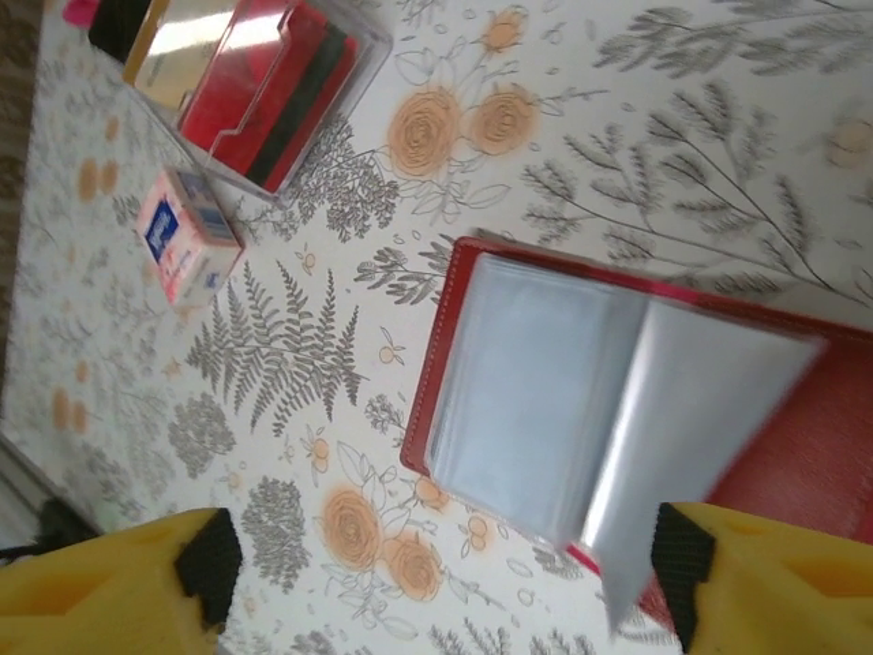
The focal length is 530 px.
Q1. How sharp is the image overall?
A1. Somewhat soft and blurry

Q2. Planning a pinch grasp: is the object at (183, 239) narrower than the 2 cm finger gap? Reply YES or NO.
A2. NO

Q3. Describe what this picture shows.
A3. A red booklet with clear plastic sleeves lies open on a floral-patterned surface near a small pink-and-white box and a clear plastic case, with yellow and black gripper fingers at the bottom.

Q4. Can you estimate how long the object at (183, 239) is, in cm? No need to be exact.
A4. Somewhere around 8 cm.

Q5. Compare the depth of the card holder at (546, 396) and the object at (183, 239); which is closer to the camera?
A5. The card holder sits closer.

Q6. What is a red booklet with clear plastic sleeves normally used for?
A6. It is normally used for keeping cards or small papers protected and organized.

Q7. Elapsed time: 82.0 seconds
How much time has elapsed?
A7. 82.0 seconds

